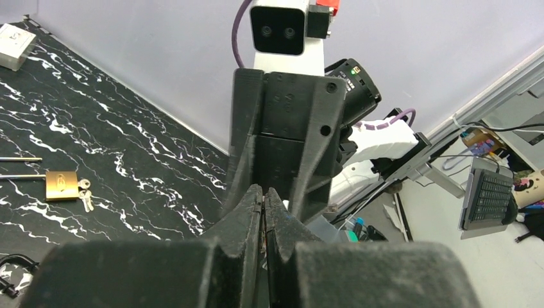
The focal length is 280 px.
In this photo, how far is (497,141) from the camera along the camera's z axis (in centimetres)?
279.8

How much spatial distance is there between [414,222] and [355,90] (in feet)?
10.308

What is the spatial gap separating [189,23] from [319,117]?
2.007ft

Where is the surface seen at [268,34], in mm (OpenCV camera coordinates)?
(1, -95, 216)

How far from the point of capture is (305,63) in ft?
0.734

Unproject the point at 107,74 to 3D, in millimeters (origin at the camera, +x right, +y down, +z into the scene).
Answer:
(-434, -224, 747)

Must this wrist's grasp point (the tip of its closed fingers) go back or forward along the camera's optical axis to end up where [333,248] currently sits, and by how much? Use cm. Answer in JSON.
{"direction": "back", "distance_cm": 11.6}

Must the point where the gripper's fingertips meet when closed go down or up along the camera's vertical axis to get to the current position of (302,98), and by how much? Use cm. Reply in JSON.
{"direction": "up", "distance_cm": 6.2}

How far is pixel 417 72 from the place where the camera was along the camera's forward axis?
2.122 ft

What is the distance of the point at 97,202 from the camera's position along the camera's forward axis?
20.01 inches

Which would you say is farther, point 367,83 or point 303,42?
point 367,83

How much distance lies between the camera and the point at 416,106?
0.692 metres

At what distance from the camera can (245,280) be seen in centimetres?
5.4

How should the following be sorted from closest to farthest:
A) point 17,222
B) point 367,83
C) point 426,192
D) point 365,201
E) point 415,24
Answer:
point 367,83 → point 17,222 → point 415,24 → point 365,201 → point 426,192

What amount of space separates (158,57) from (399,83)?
623 mm

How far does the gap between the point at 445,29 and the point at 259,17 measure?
0.573 metres

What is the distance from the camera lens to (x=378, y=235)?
0.968m

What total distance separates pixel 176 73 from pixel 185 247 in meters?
0.797

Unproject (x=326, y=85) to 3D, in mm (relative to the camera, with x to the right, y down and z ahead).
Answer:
(43, -51, 198)

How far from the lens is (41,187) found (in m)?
0.470

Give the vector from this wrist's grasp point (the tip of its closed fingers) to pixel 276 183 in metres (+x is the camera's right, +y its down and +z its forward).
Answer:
(0.010, 0.004, 0.074)

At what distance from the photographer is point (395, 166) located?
1.707ft

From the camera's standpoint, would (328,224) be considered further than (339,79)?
Yes

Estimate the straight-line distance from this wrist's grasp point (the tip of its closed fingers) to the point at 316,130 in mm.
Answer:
64

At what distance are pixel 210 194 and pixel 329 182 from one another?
0.507m

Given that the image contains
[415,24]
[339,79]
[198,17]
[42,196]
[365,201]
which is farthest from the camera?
[365,201]

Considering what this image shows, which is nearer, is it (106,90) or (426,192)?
(106,90)
